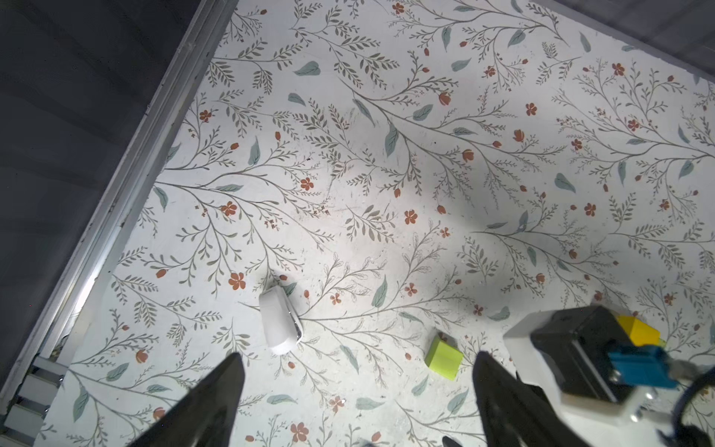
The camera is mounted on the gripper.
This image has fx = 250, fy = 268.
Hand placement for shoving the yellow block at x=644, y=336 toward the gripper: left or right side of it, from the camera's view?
right
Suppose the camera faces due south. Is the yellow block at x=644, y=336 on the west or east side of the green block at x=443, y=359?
west
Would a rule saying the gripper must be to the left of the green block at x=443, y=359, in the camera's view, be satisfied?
yes
